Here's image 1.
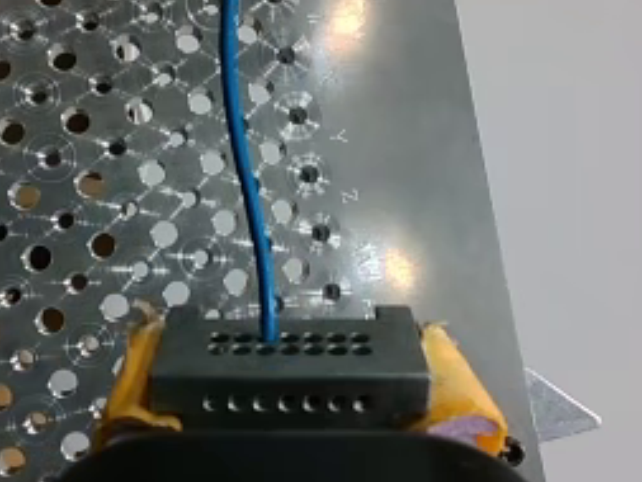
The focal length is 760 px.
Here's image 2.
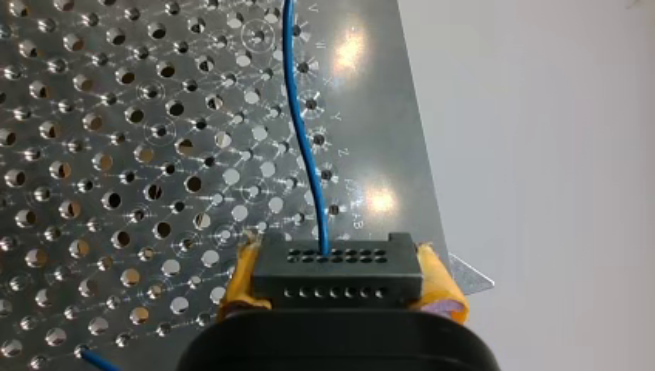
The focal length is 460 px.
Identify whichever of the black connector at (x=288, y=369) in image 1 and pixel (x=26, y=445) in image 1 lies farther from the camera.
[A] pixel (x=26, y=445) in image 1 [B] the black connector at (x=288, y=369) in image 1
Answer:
A
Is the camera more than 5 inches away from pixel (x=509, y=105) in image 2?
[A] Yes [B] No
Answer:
A
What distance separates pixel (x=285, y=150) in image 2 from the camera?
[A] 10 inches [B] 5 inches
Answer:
A
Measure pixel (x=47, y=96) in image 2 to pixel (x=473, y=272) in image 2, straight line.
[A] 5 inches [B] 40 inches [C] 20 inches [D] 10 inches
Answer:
D
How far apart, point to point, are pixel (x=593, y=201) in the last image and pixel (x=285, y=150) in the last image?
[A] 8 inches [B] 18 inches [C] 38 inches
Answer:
A
